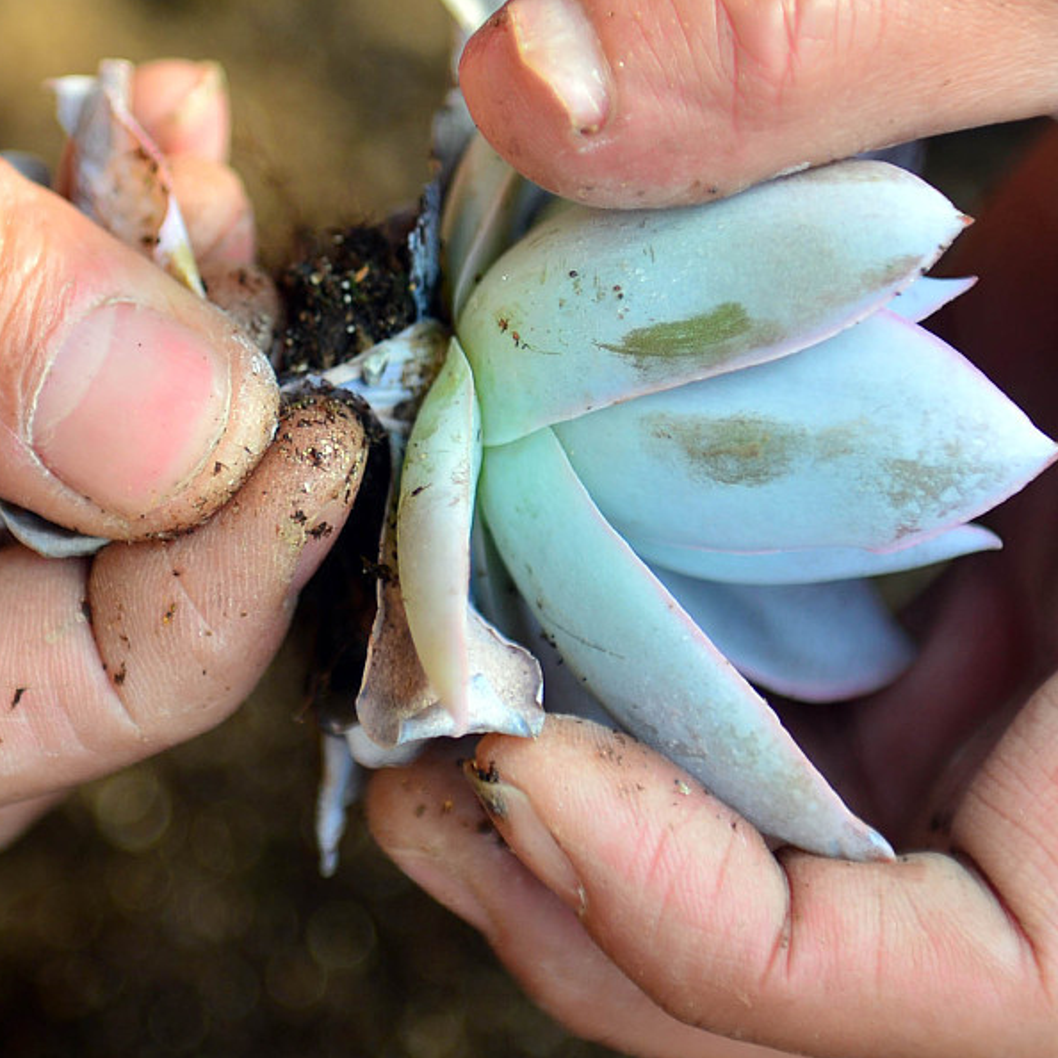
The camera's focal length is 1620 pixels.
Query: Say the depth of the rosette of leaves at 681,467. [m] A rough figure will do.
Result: 0.13m
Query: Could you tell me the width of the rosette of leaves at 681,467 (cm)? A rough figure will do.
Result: 5cm
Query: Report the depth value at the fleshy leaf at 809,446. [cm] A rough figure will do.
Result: 13cm
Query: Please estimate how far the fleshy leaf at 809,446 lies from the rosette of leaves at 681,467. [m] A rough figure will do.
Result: 0.01m
